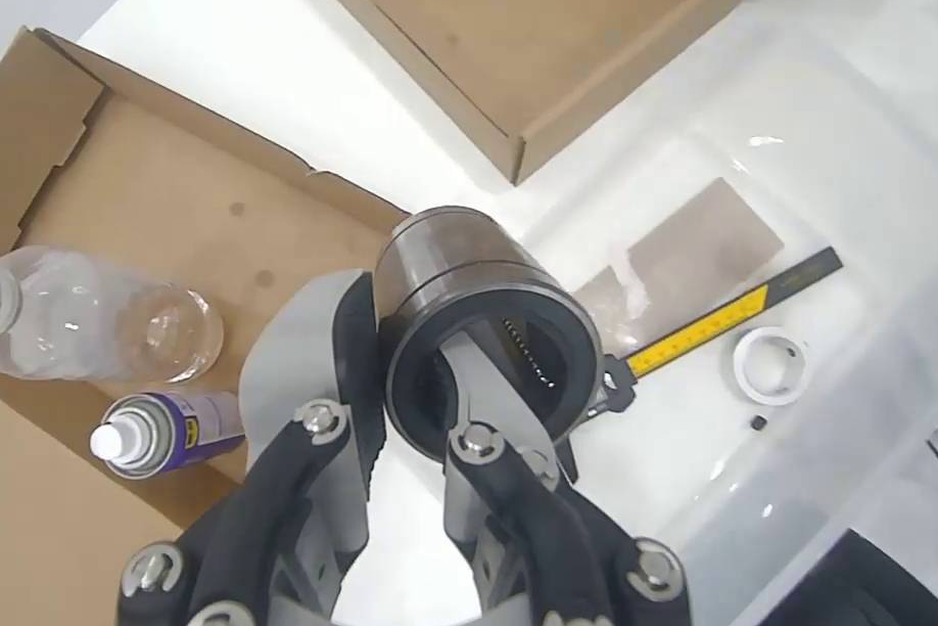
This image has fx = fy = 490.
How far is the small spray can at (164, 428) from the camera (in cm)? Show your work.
Actual span ≈ 4.1 cm
Edge pixels: (154, 393), (177, 469)
Apparent span = √((177 − 154)² + (469 − 393)²) = 79 px
Depth = focal length × actual span / apparent span = 490 × 4.1 / 79 = 25.4 cm
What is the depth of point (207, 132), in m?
0.351
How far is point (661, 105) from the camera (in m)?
0.335
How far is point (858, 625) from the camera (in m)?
0.647
